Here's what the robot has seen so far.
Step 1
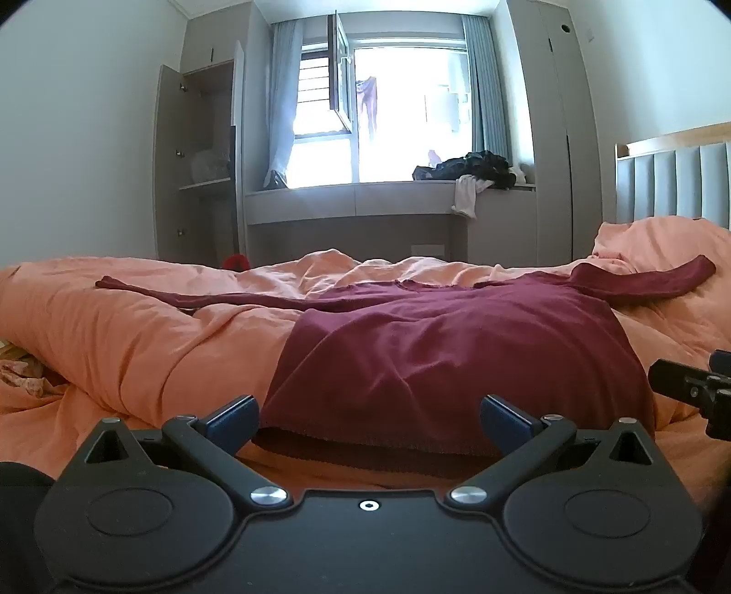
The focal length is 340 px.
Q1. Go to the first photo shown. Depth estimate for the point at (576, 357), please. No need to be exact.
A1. ~0.3m

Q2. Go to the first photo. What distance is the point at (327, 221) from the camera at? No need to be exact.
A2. ~2.5m

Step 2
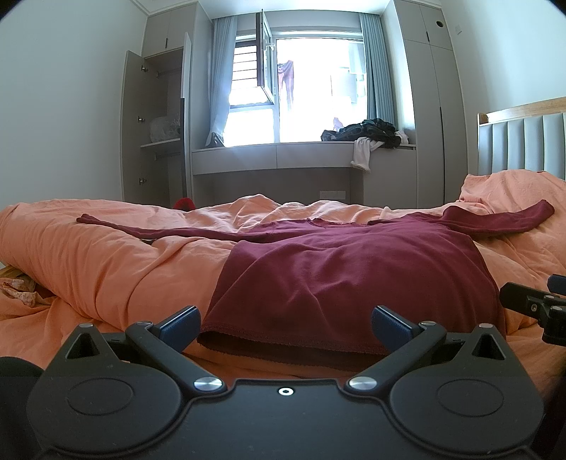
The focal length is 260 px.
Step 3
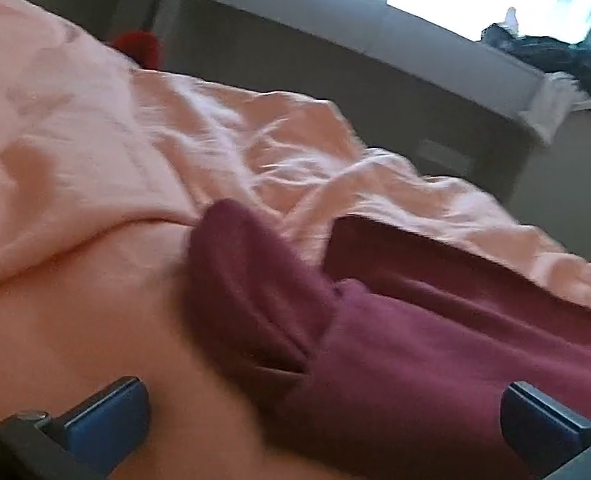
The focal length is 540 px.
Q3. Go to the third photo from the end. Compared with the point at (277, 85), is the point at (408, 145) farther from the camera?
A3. yes

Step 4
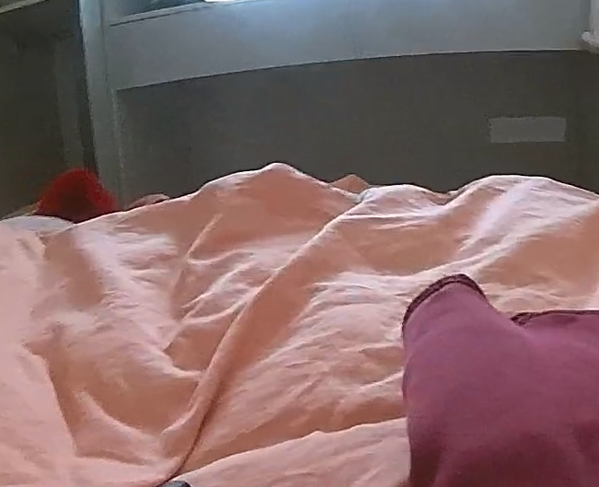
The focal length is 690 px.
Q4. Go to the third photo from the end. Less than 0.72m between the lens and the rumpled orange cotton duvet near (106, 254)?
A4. yes

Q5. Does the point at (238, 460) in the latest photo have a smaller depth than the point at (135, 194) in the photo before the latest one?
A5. no

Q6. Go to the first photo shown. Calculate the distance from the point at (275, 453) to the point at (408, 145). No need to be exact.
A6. ~3.0m

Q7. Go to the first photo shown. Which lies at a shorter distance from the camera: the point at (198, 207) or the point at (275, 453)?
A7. the point at (275, 453)

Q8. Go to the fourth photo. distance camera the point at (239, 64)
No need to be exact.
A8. ~1.8m

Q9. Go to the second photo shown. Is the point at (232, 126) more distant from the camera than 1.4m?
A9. yes

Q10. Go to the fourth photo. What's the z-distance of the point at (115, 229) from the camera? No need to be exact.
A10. ~0.8m

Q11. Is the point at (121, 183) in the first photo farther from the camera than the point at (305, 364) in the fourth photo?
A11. yes

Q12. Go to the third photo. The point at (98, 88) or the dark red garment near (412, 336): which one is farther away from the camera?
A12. the point at (98, 88)

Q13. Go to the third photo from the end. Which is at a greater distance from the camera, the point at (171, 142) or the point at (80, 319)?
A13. the point at (171, 142)

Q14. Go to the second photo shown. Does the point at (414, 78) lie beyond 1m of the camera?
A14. yes

